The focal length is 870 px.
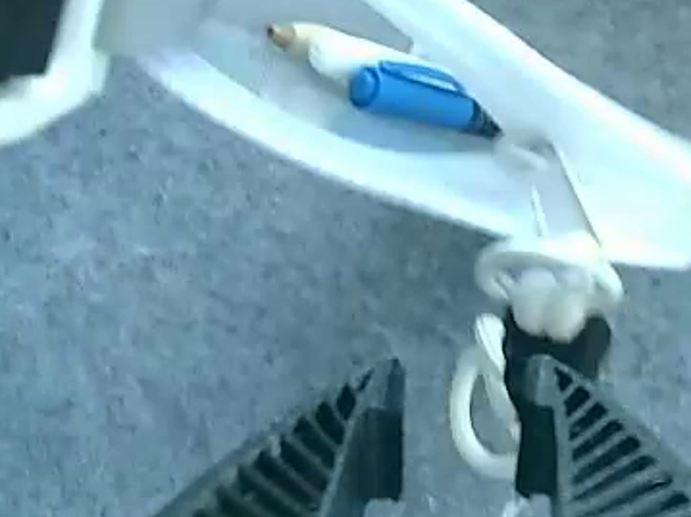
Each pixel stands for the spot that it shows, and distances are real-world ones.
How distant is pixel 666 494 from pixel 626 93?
26.8 centimetres

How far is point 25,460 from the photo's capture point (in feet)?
1.025

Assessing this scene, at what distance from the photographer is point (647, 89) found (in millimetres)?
334

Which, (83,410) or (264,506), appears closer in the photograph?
(264,506)

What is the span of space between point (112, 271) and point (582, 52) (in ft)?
0.666

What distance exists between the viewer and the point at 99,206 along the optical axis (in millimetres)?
350

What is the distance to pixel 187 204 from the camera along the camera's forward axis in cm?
34.4

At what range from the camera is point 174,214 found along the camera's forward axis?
343mm

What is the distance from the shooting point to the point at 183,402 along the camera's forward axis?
12.27 inches

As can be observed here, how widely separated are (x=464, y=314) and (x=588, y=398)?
0.627ft

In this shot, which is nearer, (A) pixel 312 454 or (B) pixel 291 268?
(A) pixel 312 454

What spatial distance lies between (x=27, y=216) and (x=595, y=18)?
240 millimetres

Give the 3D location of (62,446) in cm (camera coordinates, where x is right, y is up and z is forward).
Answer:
(-9.4, -6.3, 31.2)

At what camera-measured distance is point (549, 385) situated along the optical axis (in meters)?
0.120

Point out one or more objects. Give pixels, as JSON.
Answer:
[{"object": "white pen", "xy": [312, 50]}, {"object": "blue pen", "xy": [416, 95]}]

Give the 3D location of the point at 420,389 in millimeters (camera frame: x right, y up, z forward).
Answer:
(26, -45, 300)

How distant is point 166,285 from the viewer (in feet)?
1.086

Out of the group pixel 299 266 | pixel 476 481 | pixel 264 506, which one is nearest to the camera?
pixel 264 506
